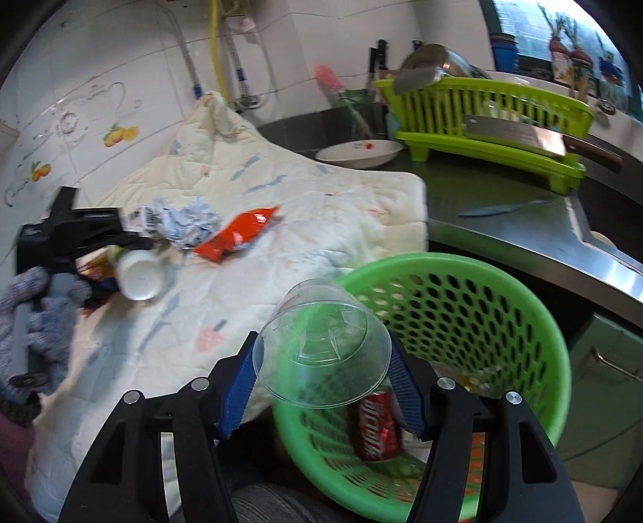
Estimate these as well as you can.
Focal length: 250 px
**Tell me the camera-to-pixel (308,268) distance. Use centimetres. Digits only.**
24.7

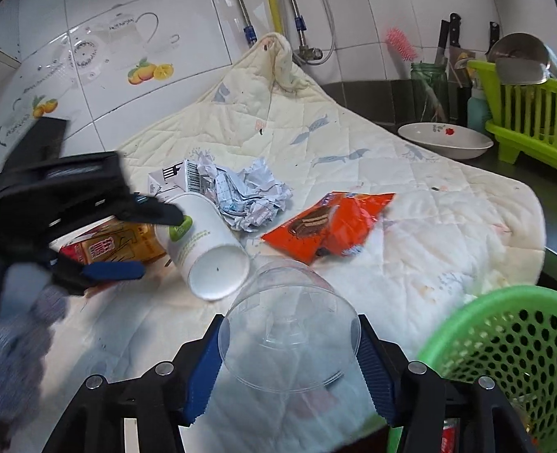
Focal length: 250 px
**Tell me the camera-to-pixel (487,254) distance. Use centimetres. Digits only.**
17.3

